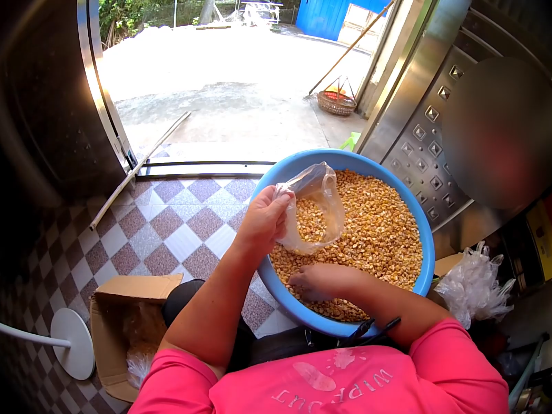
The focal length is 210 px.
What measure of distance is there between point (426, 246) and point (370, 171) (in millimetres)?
258

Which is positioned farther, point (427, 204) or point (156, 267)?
point (156, 267)

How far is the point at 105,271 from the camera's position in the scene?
2.260 feet

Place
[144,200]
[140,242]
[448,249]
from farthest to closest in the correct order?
[144,200] > [140,242] > [448,249]

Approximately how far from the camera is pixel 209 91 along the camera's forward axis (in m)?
2.004

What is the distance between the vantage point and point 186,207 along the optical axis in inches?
37.51

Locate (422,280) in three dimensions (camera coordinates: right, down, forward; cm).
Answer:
(33.5, 16.9, 37.9)

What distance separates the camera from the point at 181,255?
823 millimetres

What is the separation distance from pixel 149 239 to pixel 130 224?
148 millimetres

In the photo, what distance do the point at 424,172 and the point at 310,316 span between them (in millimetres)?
708

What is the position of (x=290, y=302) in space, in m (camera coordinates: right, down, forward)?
(0.023, 0.158, 0.327)

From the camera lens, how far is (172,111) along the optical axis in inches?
68.09

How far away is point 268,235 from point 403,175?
743 millimetres

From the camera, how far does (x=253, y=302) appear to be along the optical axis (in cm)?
77.0

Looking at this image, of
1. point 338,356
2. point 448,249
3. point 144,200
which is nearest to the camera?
point 338,356

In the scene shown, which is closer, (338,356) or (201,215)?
(338,356)

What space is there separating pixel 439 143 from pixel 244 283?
769 mm

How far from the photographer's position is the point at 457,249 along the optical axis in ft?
2.020

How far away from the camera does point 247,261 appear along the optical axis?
1.019ft

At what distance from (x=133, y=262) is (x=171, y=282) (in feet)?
1.202

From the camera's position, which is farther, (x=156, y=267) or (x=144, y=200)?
(x=144, y=200)

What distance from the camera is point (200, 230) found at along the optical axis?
90.6cm

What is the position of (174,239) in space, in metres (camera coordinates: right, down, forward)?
(-0.454, 0.143, 0.863)
